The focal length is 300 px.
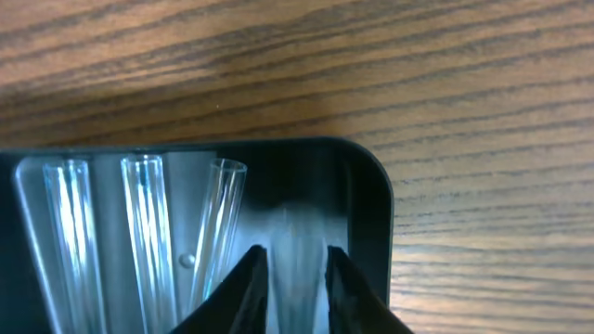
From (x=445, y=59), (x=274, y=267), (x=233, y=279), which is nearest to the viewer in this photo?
(x=233, y=279)

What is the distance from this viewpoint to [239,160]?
0.459 ft

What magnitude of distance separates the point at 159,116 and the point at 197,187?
3.8cm

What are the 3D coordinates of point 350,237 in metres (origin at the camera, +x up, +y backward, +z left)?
(-0.032, -0.144, -0.025)

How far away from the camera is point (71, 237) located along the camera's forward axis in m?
0.152

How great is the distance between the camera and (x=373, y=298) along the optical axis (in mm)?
68

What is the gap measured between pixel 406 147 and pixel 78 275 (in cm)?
17.7

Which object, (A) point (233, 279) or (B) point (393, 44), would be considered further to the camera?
(B) point (393, 44)

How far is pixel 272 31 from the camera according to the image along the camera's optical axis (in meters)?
0.131

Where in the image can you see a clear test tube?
(297, 288)

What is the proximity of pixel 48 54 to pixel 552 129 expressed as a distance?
0.758ft

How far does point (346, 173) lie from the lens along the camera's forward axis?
0.454ft

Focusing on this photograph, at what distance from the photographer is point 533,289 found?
149 mm

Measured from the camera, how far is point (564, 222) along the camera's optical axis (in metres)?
0.141

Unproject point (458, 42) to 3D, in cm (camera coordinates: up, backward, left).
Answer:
(5.4, -12.7, -6.8)

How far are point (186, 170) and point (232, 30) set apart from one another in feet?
0.218

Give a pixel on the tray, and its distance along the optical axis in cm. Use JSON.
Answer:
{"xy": [366, 213], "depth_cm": 14.1}

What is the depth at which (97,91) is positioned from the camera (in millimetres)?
141

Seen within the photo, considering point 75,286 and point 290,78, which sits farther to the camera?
point 75,286
